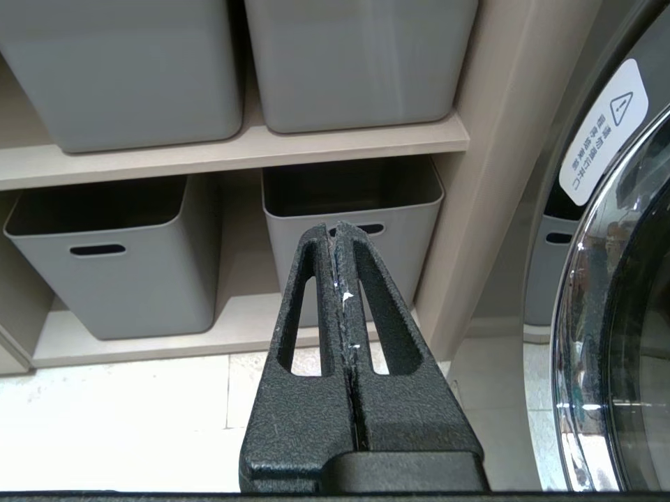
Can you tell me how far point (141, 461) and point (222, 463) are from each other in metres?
0.133

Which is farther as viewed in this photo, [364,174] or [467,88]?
[364,174]

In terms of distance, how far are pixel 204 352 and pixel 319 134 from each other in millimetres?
490

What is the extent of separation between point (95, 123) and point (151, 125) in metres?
0.062

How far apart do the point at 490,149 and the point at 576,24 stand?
0.452ft

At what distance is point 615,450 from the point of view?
37.7 cm

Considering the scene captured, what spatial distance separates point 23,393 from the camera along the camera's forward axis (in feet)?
2.520

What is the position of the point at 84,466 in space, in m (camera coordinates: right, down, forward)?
(-0.405, 0.348, 0.692)

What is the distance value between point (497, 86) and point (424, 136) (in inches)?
4.17

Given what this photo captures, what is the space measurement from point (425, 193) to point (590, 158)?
36.5 centimetres

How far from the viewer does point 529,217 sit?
44.1cm

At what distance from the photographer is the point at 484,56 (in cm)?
49.1

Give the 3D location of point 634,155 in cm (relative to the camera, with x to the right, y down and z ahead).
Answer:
(18.7, -6.0, 29.9)

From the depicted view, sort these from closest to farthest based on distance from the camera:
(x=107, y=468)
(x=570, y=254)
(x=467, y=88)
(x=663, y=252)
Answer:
(x=663, y=252), (x=570, y=254), (x=467, y=88), (x=107, y=468)

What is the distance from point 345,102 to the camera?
0.520 meters

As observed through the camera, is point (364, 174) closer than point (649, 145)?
No

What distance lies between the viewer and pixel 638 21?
29.4 centimetres

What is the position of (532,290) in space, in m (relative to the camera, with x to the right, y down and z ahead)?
(0.180, 0.036, 0.433)

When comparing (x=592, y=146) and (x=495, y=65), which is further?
(x=495, y=65)

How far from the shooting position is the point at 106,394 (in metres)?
0.776

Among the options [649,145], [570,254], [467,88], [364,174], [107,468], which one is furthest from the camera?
[364,174]

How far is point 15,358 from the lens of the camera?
73.9 cm

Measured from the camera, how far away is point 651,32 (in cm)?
28.4
